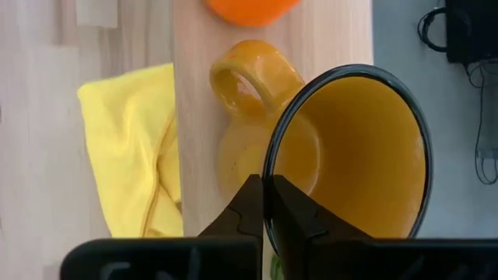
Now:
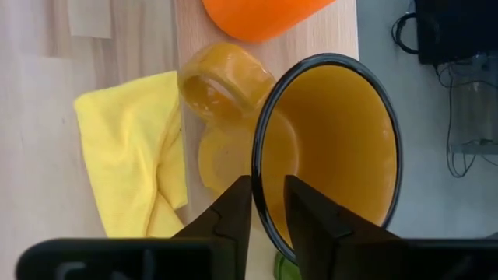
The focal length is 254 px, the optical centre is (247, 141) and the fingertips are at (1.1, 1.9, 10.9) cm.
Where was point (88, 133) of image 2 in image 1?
[91, 122]
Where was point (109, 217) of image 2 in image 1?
[110, 208]
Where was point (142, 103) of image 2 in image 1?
[144, 93]
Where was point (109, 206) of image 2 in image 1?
[110, 198]
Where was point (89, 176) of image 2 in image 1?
[92, 167]
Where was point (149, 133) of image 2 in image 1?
[150, 124]
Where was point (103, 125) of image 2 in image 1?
[106, 114]
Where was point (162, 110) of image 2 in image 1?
[164, 101]
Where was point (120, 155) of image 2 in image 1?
[123, 146]
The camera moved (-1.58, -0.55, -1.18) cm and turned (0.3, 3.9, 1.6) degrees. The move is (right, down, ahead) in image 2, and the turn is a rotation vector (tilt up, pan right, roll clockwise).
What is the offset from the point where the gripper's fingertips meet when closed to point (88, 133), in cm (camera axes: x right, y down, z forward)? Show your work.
Same point in image 1: (91, 122)
Lens distortion: small
Corrected for the turn = (91, 122) rotated by (-0.3, -3.9, -1.6) degrees = (66, 127)
Parallax in x = 66 − 88 = -22 px
Pixels from centre = 66 − 247 = -181 px
Depth = (focal length × move right − pixels from centre × move ahead) / parallax = (254 × (-1.58) − (-181) × (-1.18)) / (-22) = (-401.32 − 213.58) / (-22) = -614.9 / (-22) = 27.9 cm
Right of the camera ≈ -17.6 cm
Down from the camera ≈ -0.9 cm
From the fingertips = (right, down, depth) − fingertips = (-17.6, -0.9, 27.9) − (1.1, 1.9, 10.9) = (-18.7, -2.8, 17.0) cm
Is that point where the fingertips would close? no
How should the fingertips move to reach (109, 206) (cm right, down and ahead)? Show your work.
Same point in image 1: (110, 198)
Lens distortion: small
Corrected for the turn = (110, 198) rotated by (-0.3, -3.9, -1.6) degrees = (88, 206)
Parallax in x = 88 − 109 = -21 px
Pixels from centre = 88 − 247 = -159 px
Depth = (focal length × move right − pixels from centre × move ahead) / parallax = (254 × (-1.58) − (-159) × (-1.18)) / (-21) = (-401.32 − 187.62) / (-21) = -588.94 / (-21) = 28.0 cm
Right of the camera ≈ -15.3 cm
Down from the camera ≈ 7.3 cm
From the fingertips = (right, down, depth) − fingertips = (-15.3, 7.3, 28.0) − (1.1, 1.9, 10.9) = (-16.4, 5.4, 17.1) cm
Is that point where the fingertips would close? no
